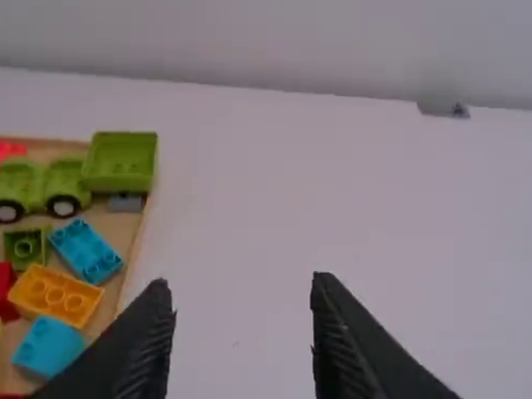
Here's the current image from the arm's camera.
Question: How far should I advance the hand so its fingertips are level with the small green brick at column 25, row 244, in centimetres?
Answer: 19.7 cm.

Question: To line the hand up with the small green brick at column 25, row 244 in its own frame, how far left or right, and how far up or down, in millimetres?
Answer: Left by 176 mm, down by 146 mm.

